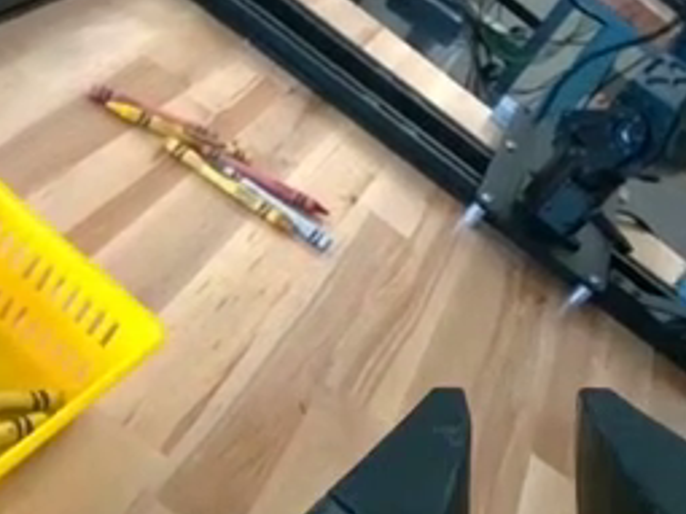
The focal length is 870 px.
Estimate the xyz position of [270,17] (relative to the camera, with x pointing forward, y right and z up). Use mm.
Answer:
(690, -54, 185)

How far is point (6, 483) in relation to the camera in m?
0.356

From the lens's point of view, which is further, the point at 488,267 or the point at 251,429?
the point at 488,267

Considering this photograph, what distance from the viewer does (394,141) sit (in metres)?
0.686

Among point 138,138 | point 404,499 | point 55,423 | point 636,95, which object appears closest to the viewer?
point 404,499

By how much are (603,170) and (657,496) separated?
23.44 inches

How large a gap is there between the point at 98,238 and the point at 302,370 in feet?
0.414

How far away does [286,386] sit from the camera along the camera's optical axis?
0.463 m

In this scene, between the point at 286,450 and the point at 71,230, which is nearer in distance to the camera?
the point at 286,450

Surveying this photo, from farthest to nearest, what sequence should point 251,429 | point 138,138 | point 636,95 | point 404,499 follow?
point 636,95 > point 138,138 > point 251,429 > point 404,499

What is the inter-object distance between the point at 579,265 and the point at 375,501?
63.2 cm

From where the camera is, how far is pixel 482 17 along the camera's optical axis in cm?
274.8

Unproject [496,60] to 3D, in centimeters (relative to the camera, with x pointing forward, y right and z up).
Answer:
(278.3, 49.8, 63.1)

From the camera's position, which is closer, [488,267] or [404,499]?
[404,499]

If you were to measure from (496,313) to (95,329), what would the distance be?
0.311 meters

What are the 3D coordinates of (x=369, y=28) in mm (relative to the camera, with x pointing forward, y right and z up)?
(815, 27, 211)

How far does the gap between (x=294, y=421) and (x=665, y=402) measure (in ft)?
1.104

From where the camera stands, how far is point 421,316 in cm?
56.1

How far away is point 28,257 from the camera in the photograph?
38.0 centimetres

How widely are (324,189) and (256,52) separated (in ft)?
0.470

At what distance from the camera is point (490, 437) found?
517mm

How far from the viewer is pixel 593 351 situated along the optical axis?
0.638 metres

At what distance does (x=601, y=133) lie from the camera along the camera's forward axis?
2.084ft
